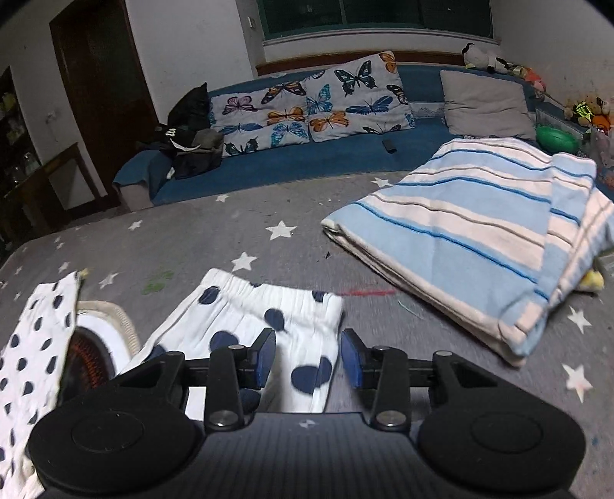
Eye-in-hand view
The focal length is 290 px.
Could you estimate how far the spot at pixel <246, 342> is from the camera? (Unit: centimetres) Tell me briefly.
The camera sees the spot at pixel <246, 342> at a depth of 17.6 centimetres.

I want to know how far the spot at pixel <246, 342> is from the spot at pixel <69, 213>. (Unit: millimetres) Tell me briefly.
Between the spot at pixel <246, 342> and the spot at pixel <69, 213>, the distance is 3342 millimetres.

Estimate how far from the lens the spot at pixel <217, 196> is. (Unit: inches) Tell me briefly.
In this image, the depth of the spot at pixel <217, 196> is roughly 13.9 inches.

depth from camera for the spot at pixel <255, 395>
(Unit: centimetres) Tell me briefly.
The distance between the lens and the spot at pixel <255, 395> is 14.9 centimetres.

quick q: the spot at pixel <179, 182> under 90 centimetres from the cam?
nope

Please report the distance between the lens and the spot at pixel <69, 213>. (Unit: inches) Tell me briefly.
In camera coordinates, the spot at pixel <69, 213> has a depth of 89.1 inches.

